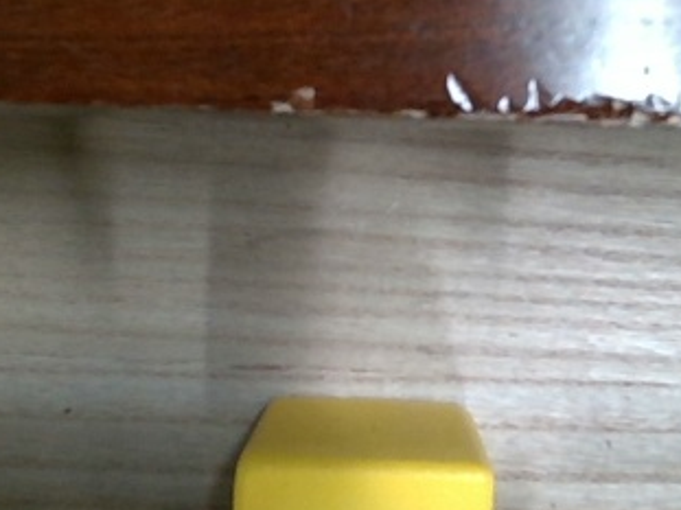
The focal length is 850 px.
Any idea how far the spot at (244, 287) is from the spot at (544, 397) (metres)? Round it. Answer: ~0.08 m
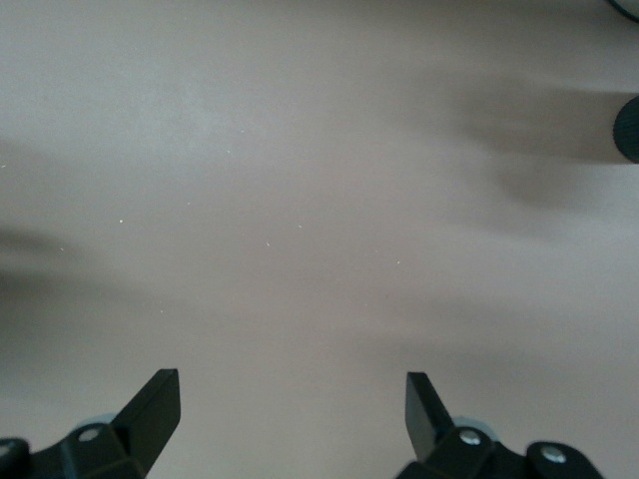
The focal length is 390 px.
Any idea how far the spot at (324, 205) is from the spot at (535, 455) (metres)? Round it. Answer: ~0.47 m
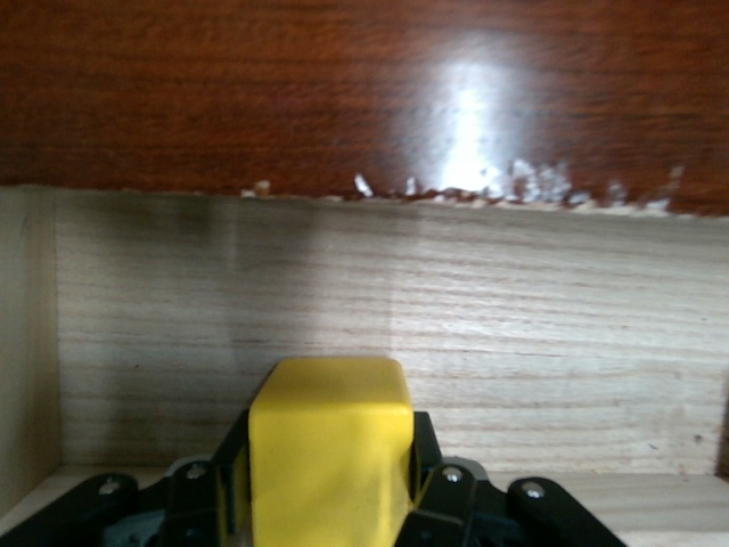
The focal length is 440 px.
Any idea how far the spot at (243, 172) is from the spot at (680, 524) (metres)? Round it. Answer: ~0.21 m
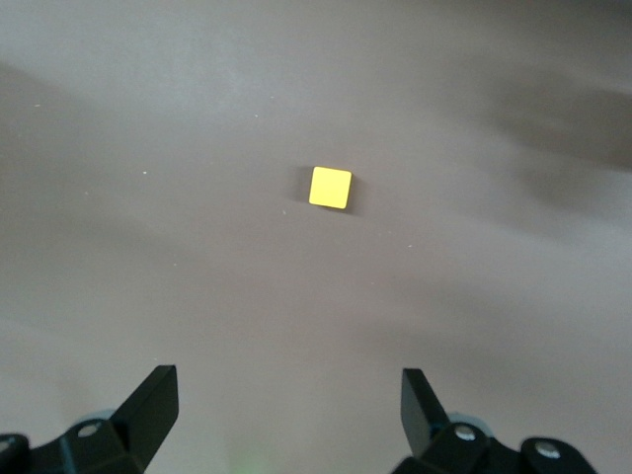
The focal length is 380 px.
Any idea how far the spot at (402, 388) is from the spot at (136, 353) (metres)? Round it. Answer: ~0.60 m
